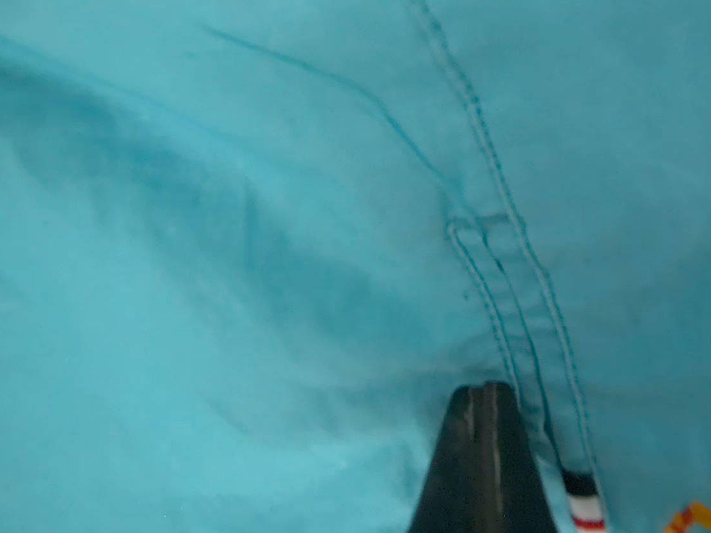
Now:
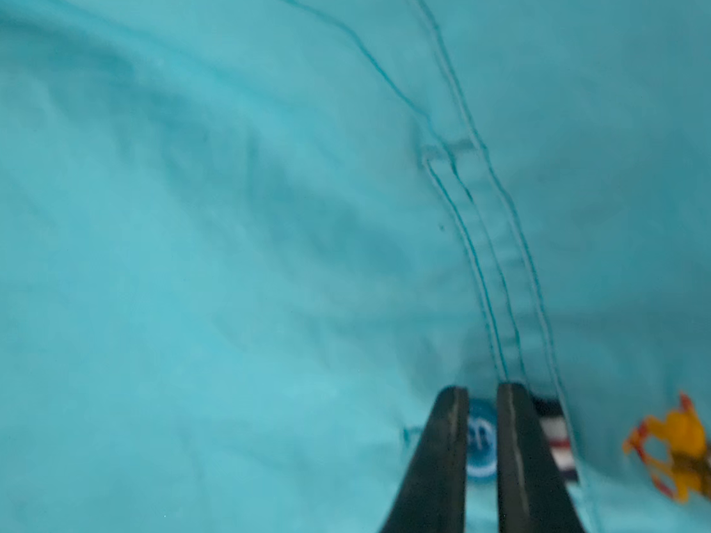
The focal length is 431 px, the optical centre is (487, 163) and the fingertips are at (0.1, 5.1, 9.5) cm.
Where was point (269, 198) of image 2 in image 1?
[270, 268]
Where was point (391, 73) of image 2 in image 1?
[419, 144]
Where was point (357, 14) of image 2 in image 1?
[383, 82]
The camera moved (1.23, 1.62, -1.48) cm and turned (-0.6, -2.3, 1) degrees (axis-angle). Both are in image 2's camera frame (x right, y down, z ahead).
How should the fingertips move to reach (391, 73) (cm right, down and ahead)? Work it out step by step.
Same point in image 1: (419, 144)
Lens distortion: small, but non-square pixels can throw off triangulation
Depth ≈ 10.2 cm
Right of the camera = (x - centre x) × depth / focal length = (391 - 487) × 10.2 / 431 = -2.3 cm
Down from the camera = (y - centre y) × depth / focal length = (73 - 163) × 10.2 / 431 = -2.1 cm
Offset = (right, down, depth) - fingertips = (-2.3, -2.1, 10.2) - (0.1, 5.1, 9.5) = (-2.4, -7.2, 0.7) cm
Would the fingertips close on that exact spot? no
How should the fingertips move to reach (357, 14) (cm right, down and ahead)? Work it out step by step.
Same point in image 1: (383, 82)
Lens distortion: small, but non-square pixels can throw off triangulation
Depth ≈ 10.2 cm
Right of the camera ≈ -3.1 cm
Down from the camera ≈ -3.3 cm
Offset = (right, down, depth) - fingertips = (-3.1, -3.3, 10.2) - (0.1, 5.1, 9.5) = (-3.2, -8.4, 0.7) cm
Would the fingertips close on that exact spot? no
